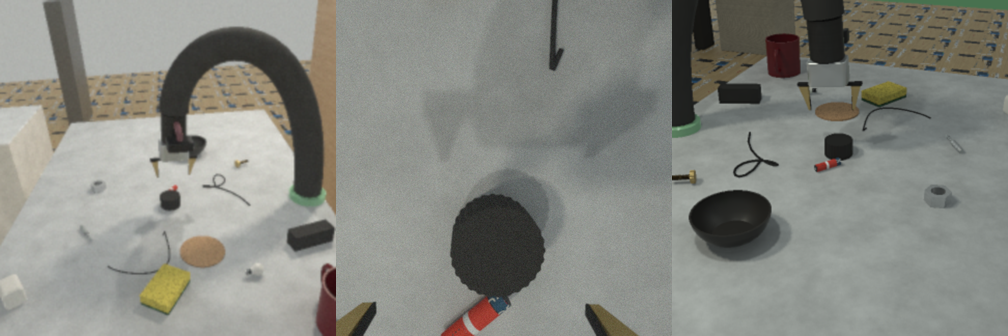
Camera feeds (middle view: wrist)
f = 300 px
(1) Where along the depth axis is the cap seen at <496, 246>, counting from the camera?
Solution: 17.0 centimeters.
(2) What's the distance to the spot at pixel <379, 189> from the camera position?
Solution: 18.8 centimeters.
(3) More than 8 centimeters between the camera and the battery seen at <479, 316>?
Solution: Yes.
(4) Give the depth of the spot at pixel <463, 92> relative to the camera.
Solution: 18.7 centimeters.
